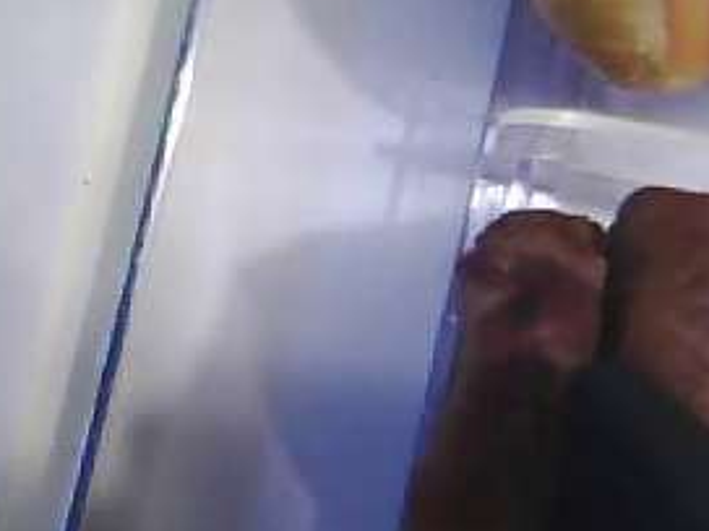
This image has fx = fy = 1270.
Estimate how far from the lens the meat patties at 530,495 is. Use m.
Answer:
Close to 0.127 metres.
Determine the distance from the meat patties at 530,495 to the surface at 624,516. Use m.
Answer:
I get 0.021 metres.
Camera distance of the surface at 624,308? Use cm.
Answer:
Estimated at 13.9 centimetres.
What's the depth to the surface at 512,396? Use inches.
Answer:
Depth: 5.2 inches.
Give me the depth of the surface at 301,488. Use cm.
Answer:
Looks like 22.6 centimetres.
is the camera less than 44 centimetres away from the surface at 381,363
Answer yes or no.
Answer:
yes
